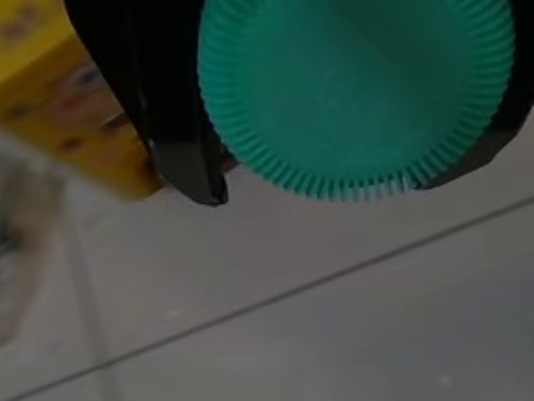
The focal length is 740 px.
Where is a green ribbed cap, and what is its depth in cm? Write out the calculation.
Pixel: (355, 32)
Opposite edges: (201, 30), (514, 30)
Apparent span = 514 − 201 = 313 px
True span ≈ 2.9 cm
Distance from the camera = focal length × true span / apparent span = 740 × 2.9 / 313 = 6.9 cm
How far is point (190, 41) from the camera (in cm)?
7.3
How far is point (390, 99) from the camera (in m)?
0.070
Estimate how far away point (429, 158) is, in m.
0.074
